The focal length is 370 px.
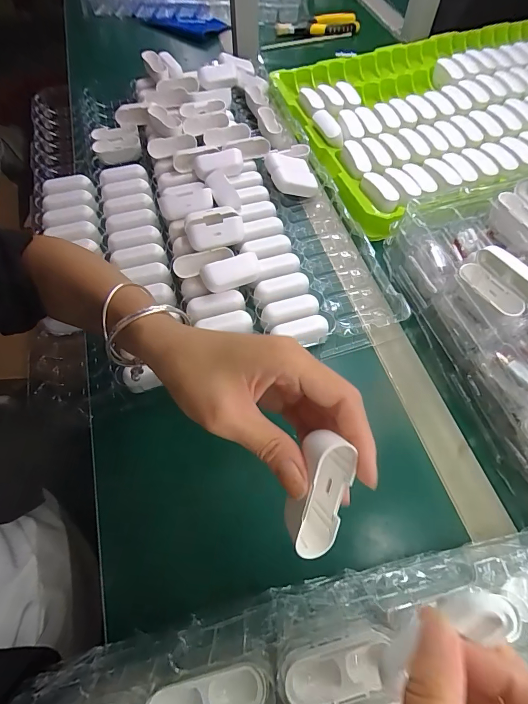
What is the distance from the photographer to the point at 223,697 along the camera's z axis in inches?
8.07

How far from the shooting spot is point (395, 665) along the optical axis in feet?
0.546

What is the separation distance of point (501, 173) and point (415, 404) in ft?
1.117

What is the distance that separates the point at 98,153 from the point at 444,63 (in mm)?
560

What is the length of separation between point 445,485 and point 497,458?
0.202 feet

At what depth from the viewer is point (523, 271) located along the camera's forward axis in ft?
1.028

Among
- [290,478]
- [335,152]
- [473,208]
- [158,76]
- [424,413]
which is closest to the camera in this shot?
[290,478]

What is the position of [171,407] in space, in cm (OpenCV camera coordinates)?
(-9.4, 5.6, 37.2)

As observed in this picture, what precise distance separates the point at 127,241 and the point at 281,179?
21.1 cm

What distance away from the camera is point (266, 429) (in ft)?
0.645

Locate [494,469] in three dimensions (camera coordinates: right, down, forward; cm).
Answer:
(21.7, 11.1, 34.5)

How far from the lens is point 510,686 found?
0.141 metres

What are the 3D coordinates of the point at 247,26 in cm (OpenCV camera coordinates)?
(-3.5, -68.3, 76.8)

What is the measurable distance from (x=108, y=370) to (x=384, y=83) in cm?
65.3

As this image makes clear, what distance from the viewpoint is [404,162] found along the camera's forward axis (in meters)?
0.489

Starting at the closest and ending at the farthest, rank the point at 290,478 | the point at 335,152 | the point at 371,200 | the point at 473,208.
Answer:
the point at 290,478
the point at 473,208
the point at 371,200
the point at 335,152

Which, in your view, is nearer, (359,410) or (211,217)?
(359,410)

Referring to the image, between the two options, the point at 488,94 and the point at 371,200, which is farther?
the point at 488,94

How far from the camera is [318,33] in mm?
741

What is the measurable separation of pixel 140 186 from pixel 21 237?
21.8cm

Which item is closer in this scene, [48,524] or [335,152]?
[48,524]

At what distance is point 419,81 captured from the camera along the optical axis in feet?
2.082

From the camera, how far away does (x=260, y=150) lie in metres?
0.507
